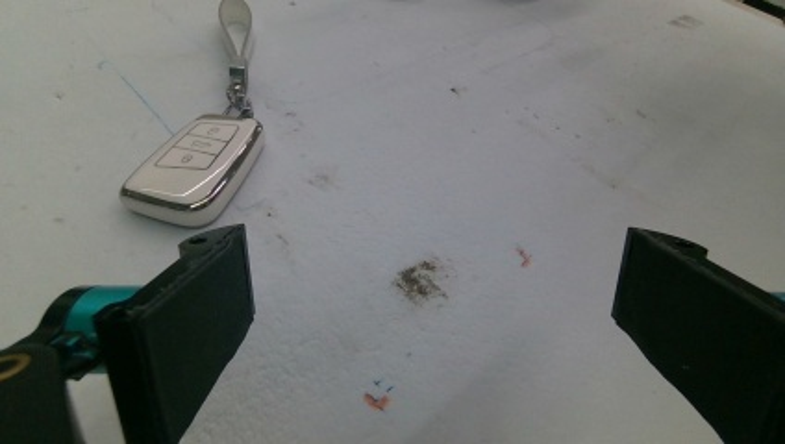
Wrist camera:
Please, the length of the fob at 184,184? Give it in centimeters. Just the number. 6.8
